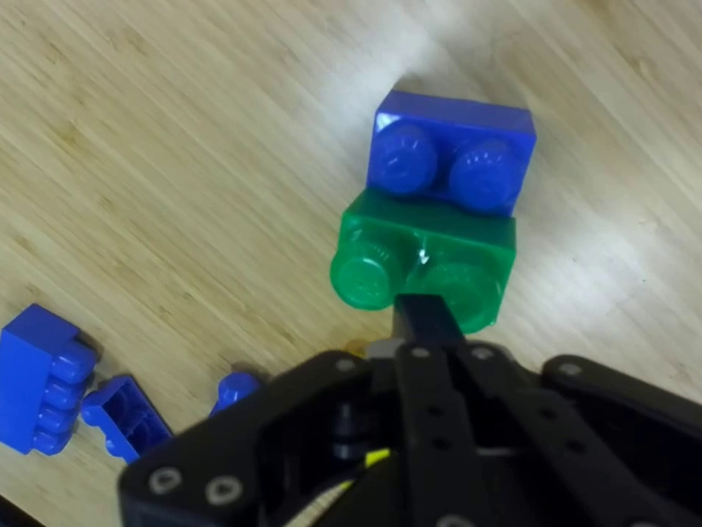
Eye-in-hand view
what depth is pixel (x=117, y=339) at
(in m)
0.366 m
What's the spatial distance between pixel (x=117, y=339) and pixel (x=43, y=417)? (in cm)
8.9 cm
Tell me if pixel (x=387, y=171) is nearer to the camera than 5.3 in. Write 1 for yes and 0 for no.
0
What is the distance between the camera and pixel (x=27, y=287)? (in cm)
36.0 cm
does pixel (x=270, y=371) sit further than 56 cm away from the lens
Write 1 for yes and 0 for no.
0
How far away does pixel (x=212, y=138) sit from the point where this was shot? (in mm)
277 mm
